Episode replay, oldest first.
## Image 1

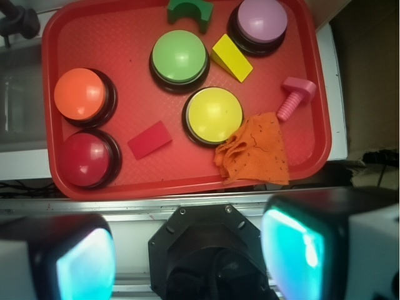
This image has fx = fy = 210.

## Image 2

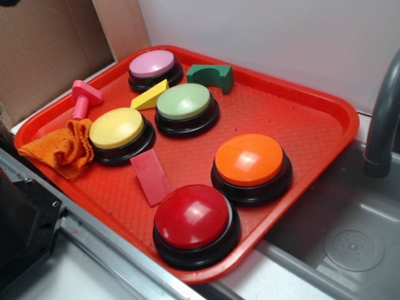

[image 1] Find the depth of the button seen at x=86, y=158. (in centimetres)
About 26.3cm.
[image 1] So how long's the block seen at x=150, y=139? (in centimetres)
About 6.1cm.
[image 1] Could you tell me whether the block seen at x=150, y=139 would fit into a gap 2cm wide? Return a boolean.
False
